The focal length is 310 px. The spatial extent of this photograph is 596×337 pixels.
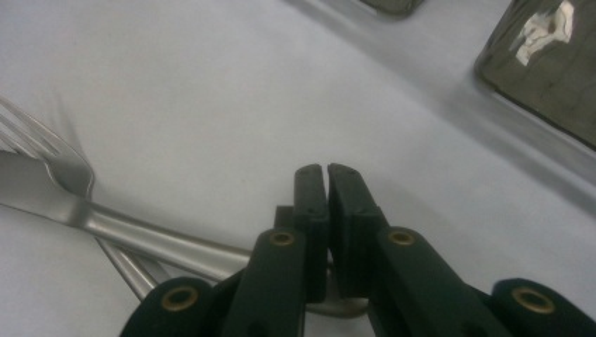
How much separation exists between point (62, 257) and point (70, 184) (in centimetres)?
3.0

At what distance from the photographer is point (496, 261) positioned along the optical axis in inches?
4.17

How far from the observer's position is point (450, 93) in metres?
0.131

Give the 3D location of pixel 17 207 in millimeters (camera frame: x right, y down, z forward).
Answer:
(-110, 15, 119)

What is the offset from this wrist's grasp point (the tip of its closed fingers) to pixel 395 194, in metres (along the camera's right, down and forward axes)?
(0.029, 0.004, 0.006)

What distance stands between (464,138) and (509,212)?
0.107 feet

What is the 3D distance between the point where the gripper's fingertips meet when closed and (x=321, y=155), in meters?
0.020

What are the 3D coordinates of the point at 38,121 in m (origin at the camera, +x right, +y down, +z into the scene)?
(-0.129, -0.023, 0.151)

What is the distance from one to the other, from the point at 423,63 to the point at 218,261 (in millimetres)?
120

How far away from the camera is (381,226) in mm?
74

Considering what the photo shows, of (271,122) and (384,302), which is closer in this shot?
(384,302)

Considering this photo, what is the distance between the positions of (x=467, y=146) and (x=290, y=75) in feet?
0.272

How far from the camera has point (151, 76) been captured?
0.505 feet

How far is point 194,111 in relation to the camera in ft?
0.470

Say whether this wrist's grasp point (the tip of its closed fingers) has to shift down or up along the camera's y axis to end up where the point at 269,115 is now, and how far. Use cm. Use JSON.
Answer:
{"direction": "up", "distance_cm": 3.0}

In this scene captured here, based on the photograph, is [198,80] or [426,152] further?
[198,80]

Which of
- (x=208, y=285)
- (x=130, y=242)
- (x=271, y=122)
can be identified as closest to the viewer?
(x=208, y=285)

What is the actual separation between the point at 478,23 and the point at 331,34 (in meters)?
0.069

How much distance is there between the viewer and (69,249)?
12.5cm

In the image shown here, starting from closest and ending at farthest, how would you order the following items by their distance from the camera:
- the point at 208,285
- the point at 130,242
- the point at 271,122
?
the point at 208,285
the point at 130,242
the point at 271,122

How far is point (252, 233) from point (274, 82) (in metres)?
0.071

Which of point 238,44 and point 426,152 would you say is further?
point 238,44

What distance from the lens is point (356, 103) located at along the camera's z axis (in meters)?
0.135

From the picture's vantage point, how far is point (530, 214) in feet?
0.362

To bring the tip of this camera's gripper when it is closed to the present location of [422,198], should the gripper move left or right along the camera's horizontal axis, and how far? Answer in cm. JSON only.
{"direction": "right", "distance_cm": 3.9}

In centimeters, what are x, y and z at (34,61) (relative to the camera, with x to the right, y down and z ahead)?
(-14.5, -5.9, 16.7)

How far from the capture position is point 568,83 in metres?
0.103
